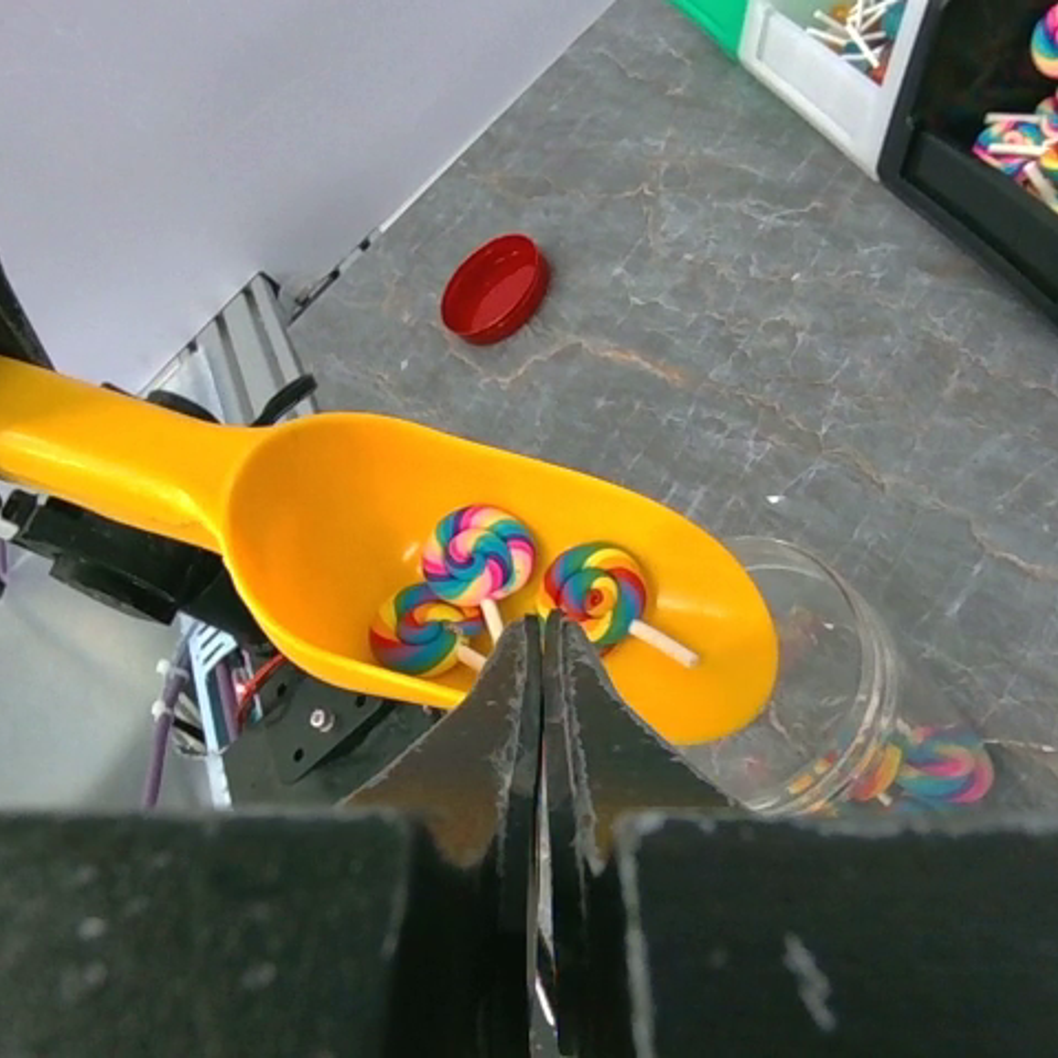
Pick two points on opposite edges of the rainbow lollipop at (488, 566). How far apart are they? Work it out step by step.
Physical size ≈ 2.6 cm
Opposite edges: (432, 532), (522, 588)
Apparent size = sqrt((522 - 432)^2 + (588 - 532)^2) = 106 px
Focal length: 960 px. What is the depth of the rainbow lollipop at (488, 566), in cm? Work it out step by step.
Depth = focal length * physical size / apparent size = 960 * 2.6 / 106 = 23.5 cm
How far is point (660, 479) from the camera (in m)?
0.40
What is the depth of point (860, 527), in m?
0.33
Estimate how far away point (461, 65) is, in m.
0.66
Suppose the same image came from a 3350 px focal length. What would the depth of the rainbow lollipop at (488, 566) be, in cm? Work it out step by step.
Depth = focal length * physical size / apparent size = 3350 * 2.6 / 106 = 82.2 cm
